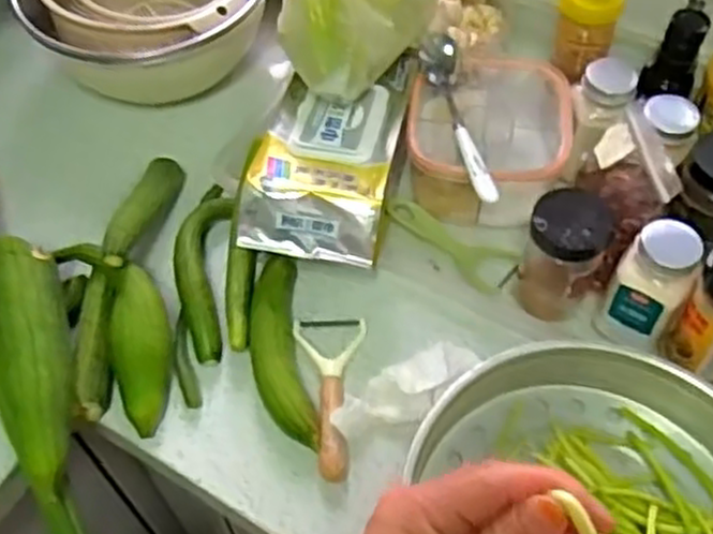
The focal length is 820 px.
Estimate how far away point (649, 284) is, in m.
0.60
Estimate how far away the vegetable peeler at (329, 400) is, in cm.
65.3
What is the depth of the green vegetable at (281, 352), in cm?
67.1
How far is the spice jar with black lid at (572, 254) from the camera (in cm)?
65.4
